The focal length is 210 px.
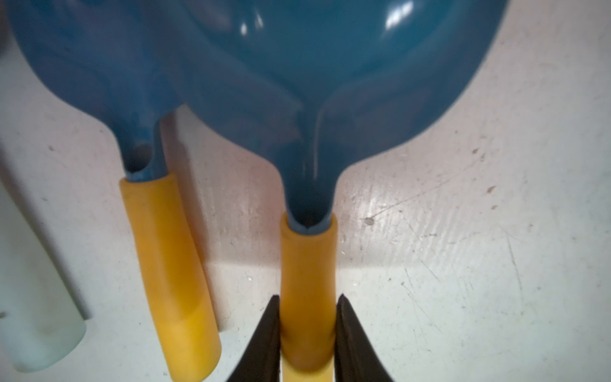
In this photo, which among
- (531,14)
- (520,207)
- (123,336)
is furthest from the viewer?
(123,336)

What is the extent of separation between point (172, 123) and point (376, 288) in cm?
12.2

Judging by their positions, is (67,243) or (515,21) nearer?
(515,21)

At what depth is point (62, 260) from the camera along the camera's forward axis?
10.6 cm

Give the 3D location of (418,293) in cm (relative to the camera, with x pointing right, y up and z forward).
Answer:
(6.2, -5.4, 11.7)

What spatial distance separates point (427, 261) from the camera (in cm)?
10.9

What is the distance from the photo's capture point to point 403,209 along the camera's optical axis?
98 millimetres

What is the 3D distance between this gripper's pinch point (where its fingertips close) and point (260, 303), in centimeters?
3.7

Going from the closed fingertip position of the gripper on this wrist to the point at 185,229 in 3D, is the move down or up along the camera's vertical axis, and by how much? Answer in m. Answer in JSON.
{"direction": "up", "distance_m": 0.034}

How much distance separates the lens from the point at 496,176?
3.62 inches

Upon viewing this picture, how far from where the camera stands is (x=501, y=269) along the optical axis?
0.111m

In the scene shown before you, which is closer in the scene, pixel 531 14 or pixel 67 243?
pixel 531 14

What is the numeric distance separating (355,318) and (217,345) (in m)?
0.084

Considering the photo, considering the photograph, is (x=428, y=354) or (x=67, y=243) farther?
(x=428, y=354)

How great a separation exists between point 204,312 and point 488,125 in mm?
147

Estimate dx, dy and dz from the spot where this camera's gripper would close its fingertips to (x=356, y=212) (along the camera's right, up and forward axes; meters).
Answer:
(0.023, 0.040, 0.004)

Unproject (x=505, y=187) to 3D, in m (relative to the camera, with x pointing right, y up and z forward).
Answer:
(0.088, 0.000, 0.094)

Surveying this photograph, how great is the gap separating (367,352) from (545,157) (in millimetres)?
103

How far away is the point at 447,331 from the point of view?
129mm

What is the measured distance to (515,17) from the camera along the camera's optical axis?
0.072 metres

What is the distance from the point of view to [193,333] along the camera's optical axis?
4.03 inches

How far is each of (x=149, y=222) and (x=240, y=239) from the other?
3.8 centimetres

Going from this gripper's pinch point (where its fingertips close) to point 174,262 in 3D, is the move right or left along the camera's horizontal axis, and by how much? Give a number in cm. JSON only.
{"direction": "left", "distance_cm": 5.5}

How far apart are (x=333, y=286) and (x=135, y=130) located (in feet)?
0.299

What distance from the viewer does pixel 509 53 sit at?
0.075m

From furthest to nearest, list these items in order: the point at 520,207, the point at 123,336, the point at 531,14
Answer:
the point at 123,336, the point at 520,207, the point at 531,14

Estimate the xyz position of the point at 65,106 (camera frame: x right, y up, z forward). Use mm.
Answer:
(-91, 29, 80)
